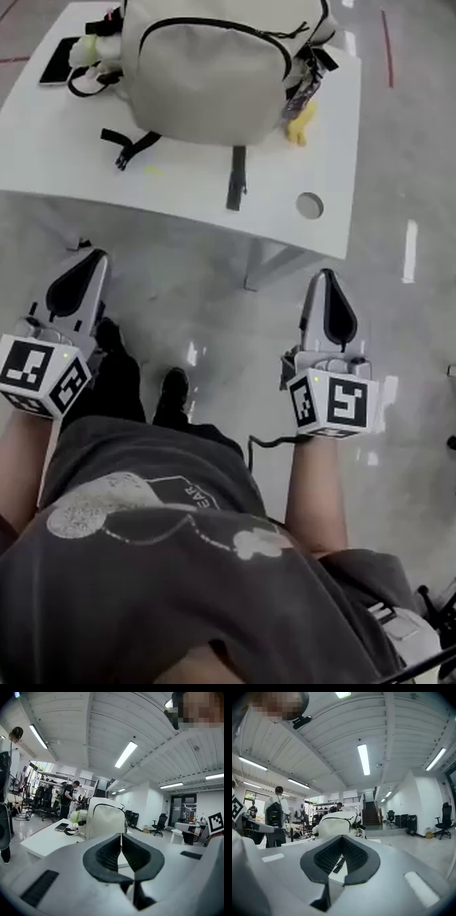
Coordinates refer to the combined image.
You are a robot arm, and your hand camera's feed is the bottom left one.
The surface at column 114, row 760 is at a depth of 244 cm.
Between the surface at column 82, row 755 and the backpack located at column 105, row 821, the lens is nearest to the backpack located at column 105, row 821.
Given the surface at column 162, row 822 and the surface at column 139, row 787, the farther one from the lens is the surface at column 139, row 787.
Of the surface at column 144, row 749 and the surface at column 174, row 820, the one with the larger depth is the surface at column 174, row 820.
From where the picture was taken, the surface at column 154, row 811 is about 320 cm away.
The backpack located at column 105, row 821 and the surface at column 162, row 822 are 354 cm apart.
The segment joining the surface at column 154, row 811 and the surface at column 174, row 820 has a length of 206 cm.
